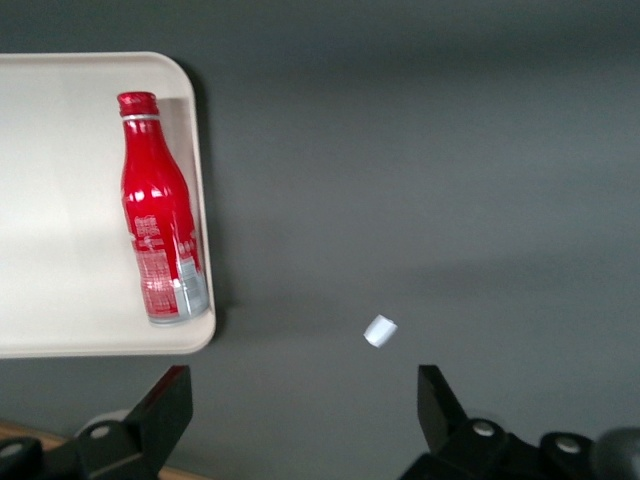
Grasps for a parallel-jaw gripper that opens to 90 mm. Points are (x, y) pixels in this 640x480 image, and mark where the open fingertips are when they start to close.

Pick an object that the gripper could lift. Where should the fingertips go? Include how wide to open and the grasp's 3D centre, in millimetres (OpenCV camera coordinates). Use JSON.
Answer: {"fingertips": [[121, 226], [212, 207]], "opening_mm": 82, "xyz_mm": [-135, -20, 328]}

